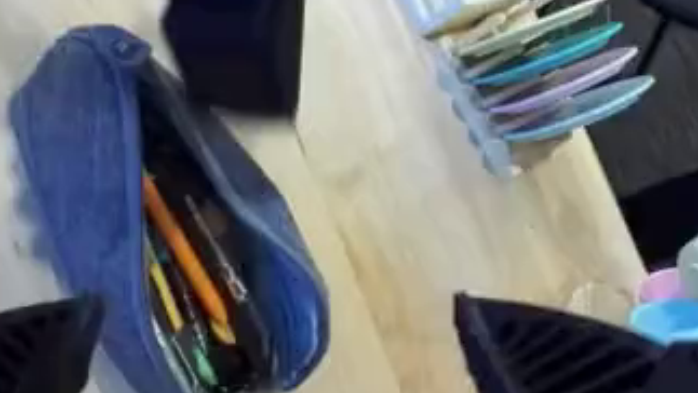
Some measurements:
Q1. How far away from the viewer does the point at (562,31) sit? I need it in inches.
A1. 23.7 in.

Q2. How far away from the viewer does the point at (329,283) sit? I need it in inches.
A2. 21.1 in.

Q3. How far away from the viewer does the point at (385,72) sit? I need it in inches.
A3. 24.7 in.

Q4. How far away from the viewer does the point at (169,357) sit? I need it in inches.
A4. 15.8 in.

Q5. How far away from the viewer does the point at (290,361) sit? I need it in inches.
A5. 17.1 in.

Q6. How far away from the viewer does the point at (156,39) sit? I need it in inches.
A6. 20.1 in.

